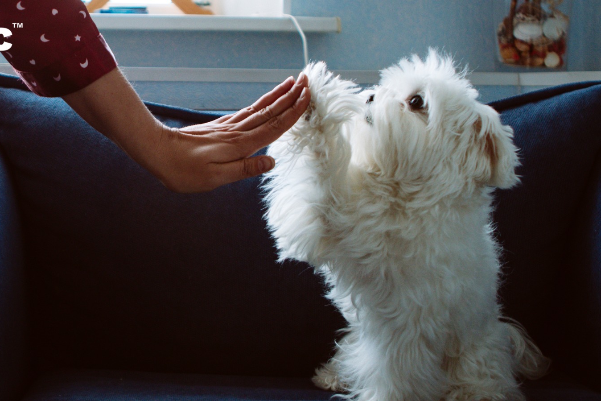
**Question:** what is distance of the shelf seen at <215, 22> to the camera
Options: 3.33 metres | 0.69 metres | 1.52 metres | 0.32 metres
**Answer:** 1.52 metres

